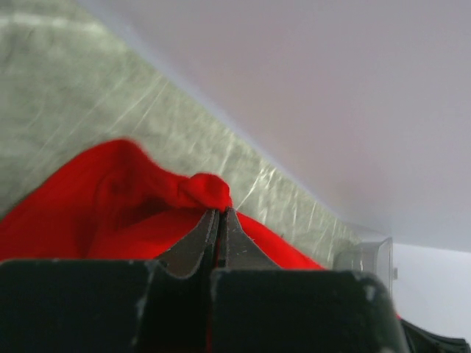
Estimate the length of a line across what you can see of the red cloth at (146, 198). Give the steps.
Real size ≈ 11.2 cm
Endpoints: (25, 200), (230, 197)
Apparent size = √((230 - 25)² + (200 - 197)²) = 205 px
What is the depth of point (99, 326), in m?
0.029
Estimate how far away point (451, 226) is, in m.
0.549
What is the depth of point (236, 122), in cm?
30.4
